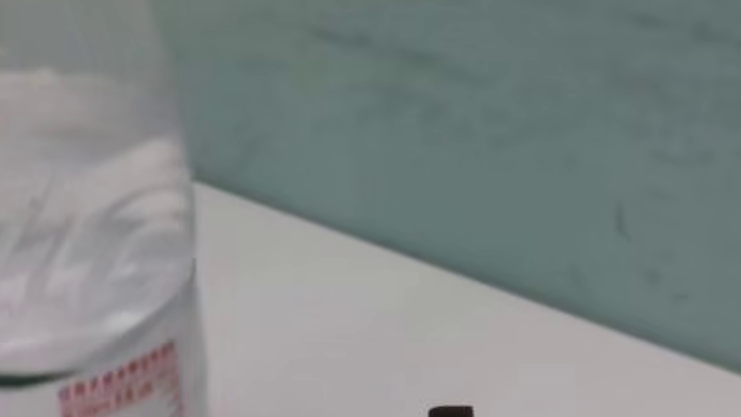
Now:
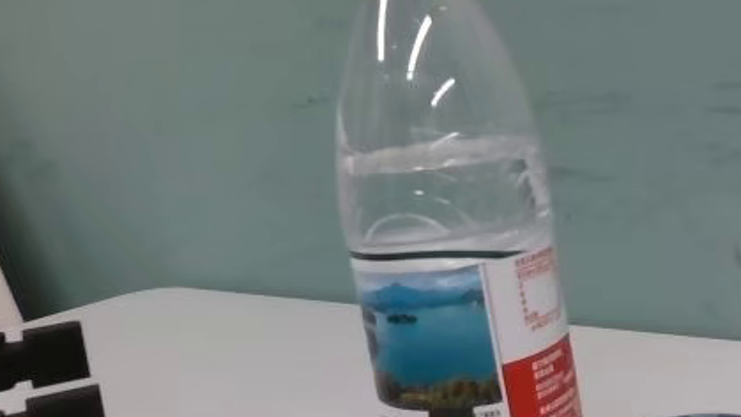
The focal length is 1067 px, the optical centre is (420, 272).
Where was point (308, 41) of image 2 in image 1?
out of view
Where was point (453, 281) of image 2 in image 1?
out of view
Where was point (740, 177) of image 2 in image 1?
[643, 117]
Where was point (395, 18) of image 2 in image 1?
out of view
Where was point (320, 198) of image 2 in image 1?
[146, 38]
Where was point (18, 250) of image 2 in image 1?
out of view
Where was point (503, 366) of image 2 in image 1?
out of view
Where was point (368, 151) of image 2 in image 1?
out of view
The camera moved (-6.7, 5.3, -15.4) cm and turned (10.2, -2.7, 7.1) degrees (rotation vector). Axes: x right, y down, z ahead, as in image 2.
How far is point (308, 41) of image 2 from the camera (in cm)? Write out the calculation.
Same point in image 1: out of view, so can't triangulate
Depth ≈ 78.8 cm
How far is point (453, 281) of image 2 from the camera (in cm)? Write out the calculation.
Same point in image 1: out of view, so can't triangulate
Depth ≈ 29.8 cm
